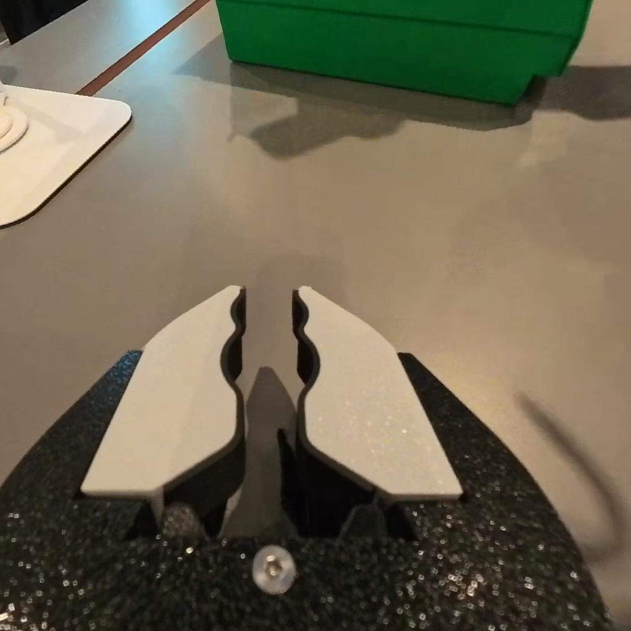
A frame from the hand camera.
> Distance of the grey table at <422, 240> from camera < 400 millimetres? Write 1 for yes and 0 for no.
1
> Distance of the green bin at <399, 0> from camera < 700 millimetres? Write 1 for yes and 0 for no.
1
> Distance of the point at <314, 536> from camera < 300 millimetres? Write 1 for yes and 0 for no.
1
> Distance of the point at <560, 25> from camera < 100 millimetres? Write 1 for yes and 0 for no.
0
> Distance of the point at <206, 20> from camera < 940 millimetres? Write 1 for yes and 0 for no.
1
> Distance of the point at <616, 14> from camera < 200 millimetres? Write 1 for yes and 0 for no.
0
